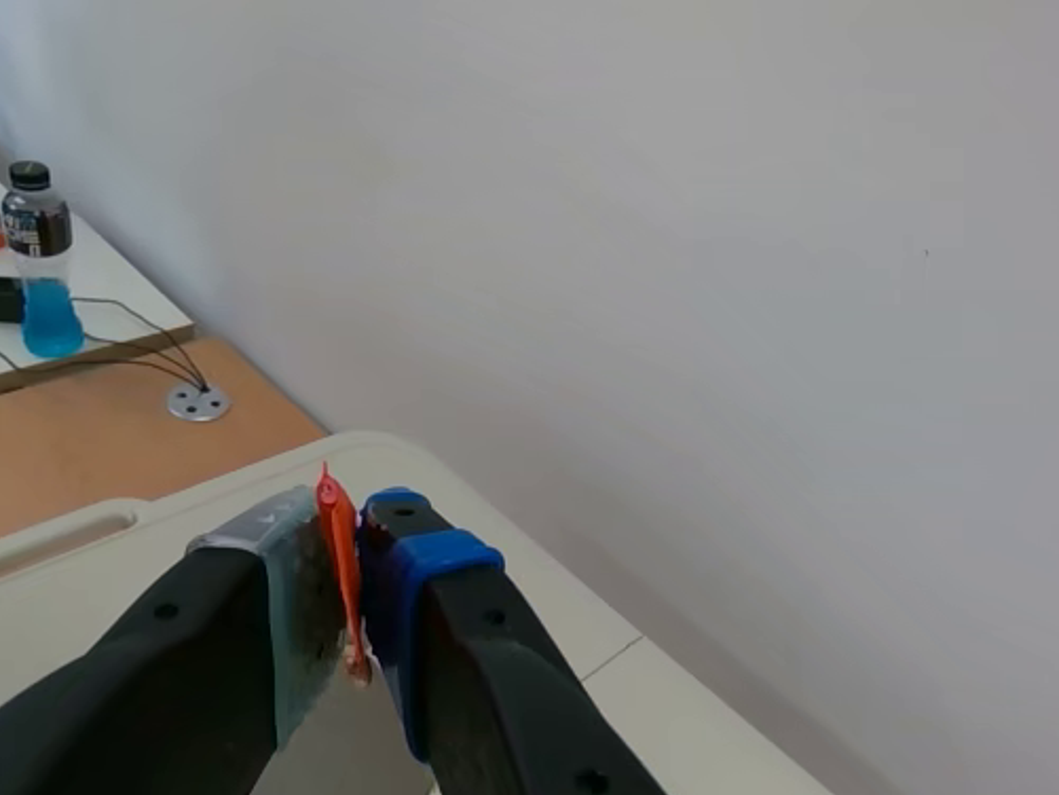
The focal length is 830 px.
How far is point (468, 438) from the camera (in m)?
0.80
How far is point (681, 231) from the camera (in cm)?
56.4
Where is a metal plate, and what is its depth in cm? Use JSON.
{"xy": [191, 404], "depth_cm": 97.7}
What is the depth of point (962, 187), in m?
0.44
